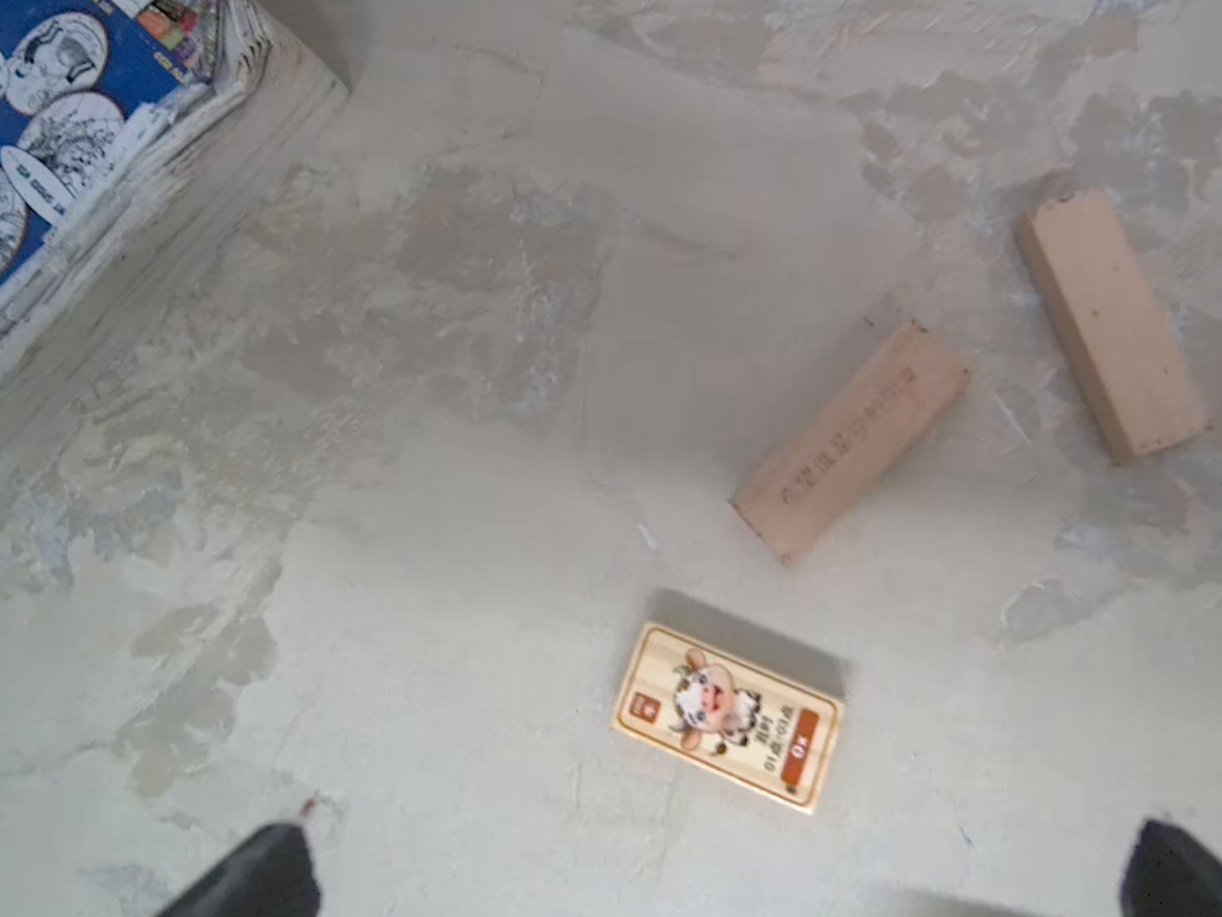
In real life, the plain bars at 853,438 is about 7.7 centimetres long.
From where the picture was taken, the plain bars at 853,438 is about 24.0 centimetres away.
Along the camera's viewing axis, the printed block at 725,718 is 22.6 centimetres out.
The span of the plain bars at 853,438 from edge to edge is 2.4 centimetres.
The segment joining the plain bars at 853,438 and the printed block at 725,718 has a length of 8.1 centimetres.
